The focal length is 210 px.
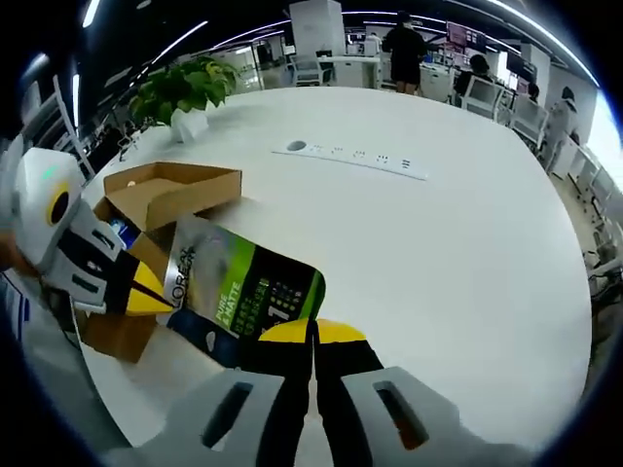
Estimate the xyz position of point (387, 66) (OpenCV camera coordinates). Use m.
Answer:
(0.978, -2.110, 1.886)

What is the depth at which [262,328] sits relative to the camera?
13.5cm

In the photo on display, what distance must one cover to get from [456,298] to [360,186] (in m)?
0.197

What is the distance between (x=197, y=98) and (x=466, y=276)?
0.733 metres

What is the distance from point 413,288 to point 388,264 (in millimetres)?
38

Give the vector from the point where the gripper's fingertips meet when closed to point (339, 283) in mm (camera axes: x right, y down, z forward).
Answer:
(16, -2, 71)

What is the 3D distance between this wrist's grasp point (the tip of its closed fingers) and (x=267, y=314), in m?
0.044

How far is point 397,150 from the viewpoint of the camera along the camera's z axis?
0.343 m

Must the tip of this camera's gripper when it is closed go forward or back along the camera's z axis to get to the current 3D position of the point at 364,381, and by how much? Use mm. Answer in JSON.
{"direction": "back", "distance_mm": 75}

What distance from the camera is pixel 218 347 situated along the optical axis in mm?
142

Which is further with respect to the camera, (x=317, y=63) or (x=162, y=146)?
(x=317, y=63)

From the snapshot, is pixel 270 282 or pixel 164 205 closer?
pixel 270 282

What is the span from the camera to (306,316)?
126mm

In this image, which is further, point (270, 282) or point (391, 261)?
point (391, 261)

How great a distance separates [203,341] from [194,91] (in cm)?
63.1

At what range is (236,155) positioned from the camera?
0.406 metres

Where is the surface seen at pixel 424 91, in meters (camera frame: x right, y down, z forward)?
(1.445, -1.770, 1.890)

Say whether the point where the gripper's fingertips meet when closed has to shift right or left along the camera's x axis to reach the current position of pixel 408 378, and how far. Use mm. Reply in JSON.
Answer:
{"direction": "right", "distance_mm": 21}

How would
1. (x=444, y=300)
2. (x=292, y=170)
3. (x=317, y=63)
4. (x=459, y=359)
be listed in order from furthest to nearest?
(x=317, y=63) → (x=292, y=170) → (x=444, y=300) → (x=459, y=359)

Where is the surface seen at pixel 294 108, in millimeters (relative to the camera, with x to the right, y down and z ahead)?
(-56, -386, 570)

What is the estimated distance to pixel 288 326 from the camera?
0.096 metres

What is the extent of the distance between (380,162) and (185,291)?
0.330 m

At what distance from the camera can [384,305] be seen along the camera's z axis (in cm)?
17.8

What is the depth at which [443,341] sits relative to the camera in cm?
14.1

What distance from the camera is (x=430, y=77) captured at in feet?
5.592

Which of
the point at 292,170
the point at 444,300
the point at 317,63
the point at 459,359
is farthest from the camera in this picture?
the point at 317,63

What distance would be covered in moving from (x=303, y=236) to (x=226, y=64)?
2.137ft
